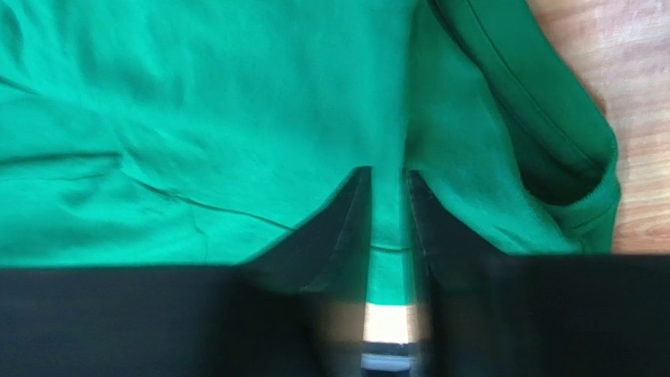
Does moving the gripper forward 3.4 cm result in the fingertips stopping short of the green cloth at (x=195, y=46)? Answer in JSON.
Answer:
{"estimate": true}
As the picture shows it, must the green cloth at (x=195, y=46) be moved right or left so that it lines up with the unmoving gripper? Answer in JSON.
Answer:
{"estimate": "right"}
